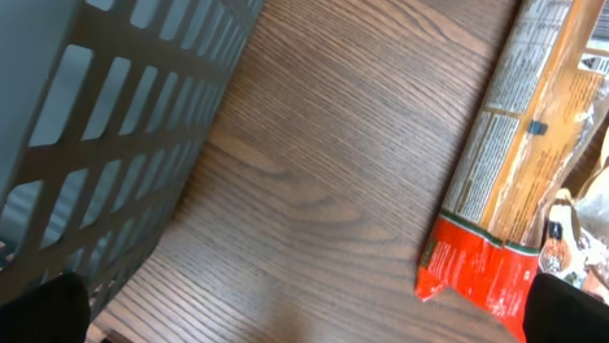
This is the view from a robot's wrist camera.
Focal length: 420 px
**Question:** Does the point at 383,244 fall at a range of less than 70cm from the camera? Yes or no?
**Answer:** Yes.

**Question:** Now find how far the point at 8,82 is from the point at 196,168. Report lengths in cm.
**Answer:** 25.0cm.

**Question:** What's the spatial distance between the point at 221,159 and the point at 264,83 (cm)?
**Answer:** 6.8cm.

**Question:** I need the actual distance from the point at 122,198 to the point at 383,244, not the on-screen one. Report lengths in cm.
**Answer:** 20.4cm.

